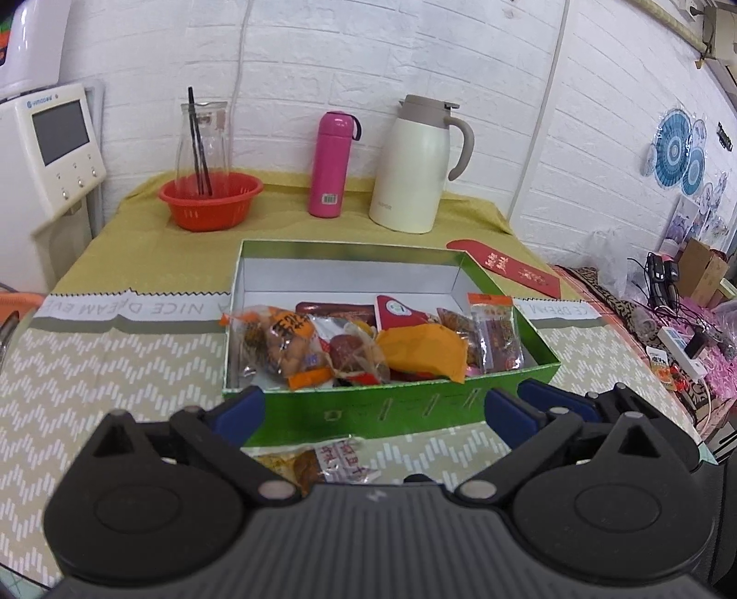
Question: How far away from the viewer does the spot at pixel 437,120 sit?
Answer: 21.0 inches

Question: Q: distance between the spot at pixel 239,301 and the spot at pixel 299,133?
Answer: 16.7 inches

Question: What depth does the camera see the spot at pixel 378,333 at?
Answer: 12.8 inches

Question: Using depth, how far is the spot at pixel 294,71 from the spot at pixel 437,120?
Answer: 11.1 inches

